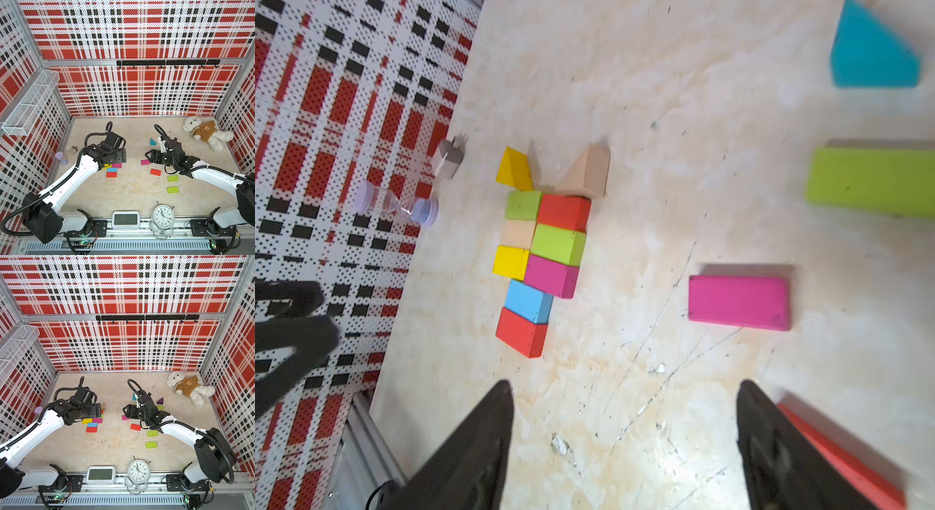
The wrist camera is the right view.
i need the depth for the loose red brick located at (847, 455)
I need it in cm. Around 16.2 centimeters.
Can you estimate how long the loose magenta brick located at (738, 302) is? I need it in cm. Around 6.0 centimeters.
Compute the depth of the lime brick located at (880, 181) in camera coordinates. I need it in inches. Around 6.7 inches.
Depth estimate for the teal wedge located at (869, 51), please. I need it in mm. Around 175 millimeters.
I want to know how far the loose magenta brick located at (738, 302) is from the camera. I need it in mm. Around 201 millimeters.
